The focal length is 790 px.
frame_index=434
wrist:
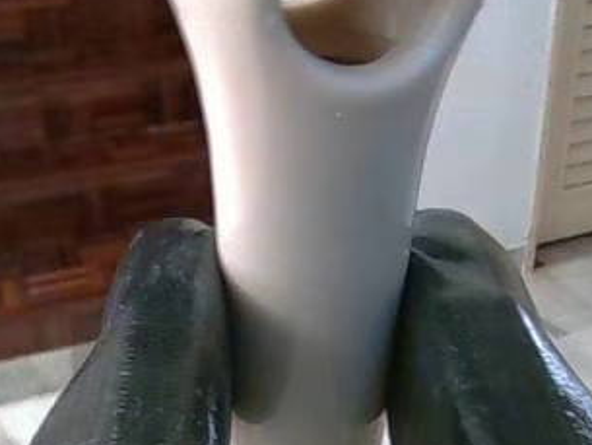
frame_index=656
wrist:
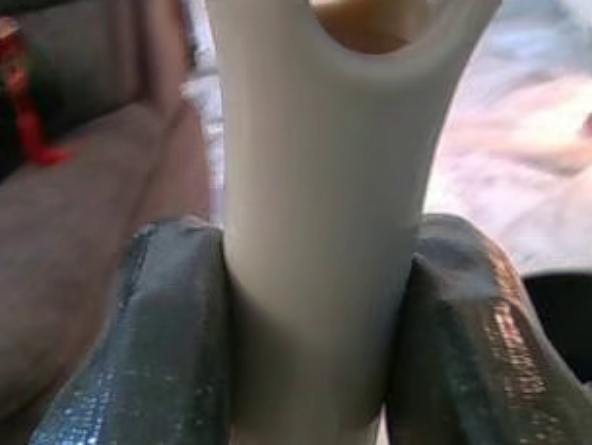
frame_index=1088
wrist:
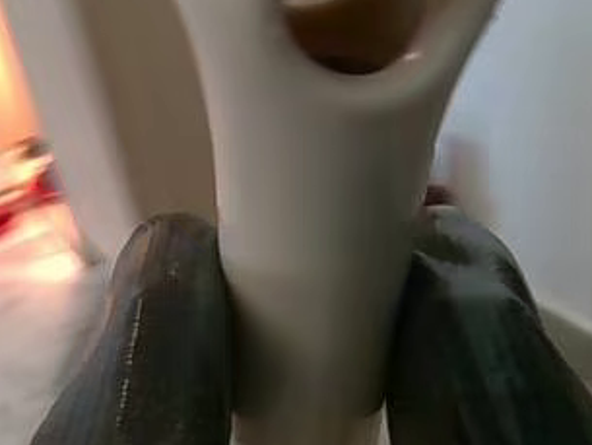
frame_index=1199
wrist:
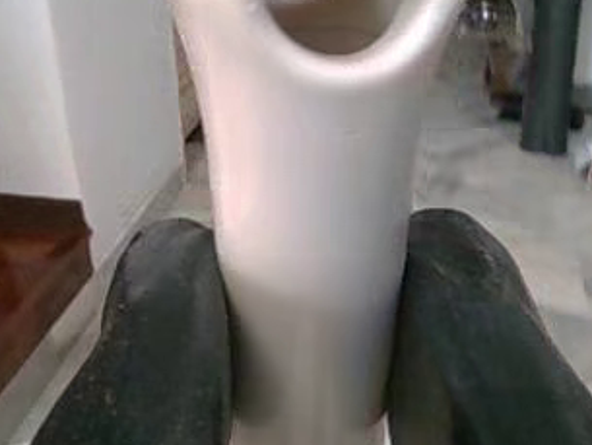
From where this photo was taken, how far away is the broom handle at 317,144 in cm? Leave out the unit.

6.9

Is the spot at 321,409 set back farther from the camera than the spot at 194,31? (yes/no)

yes

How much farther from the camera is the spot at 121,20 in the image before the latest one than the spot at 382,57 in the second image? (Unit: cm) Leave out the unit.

81.5

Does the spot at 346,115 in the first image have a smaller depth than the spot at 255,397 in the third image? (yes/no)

yes

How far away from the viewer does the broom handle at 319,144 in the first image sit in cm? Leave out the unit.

6.9

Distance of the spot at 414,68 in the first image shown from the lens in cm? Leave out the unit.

7.3

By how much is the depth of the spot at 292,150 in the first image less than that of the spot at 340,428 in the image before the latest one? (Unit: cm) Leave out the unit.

2.4

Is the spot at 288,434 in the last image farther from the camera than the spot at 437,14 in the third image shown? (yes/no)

yes

